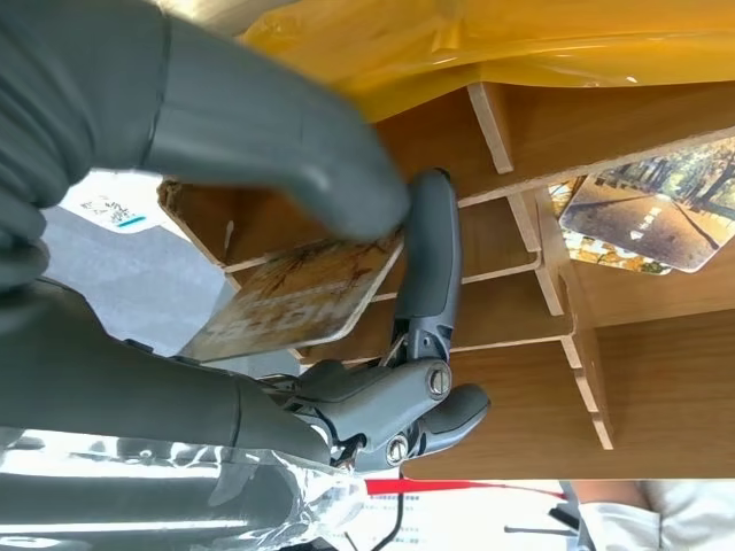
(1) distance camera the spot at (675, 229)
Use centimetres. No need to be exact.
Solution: About 16 centimetres from the camera.
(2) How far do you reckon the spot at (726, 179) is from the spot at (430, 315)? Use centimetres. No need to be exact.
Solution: Close to 11 centimetres.
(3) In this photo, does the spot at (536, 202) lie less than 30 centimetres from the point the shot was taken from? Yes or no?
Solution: yes
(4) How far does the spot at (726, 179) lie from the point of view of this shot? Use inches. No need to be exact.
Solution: Roughly 6 inches.
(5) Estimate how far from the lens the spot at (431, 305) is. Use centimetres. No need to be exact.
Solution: It's about 12 centimetres away.
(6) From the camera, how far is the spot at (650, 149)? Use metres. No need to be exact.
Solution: 0.10 metres, roughly.
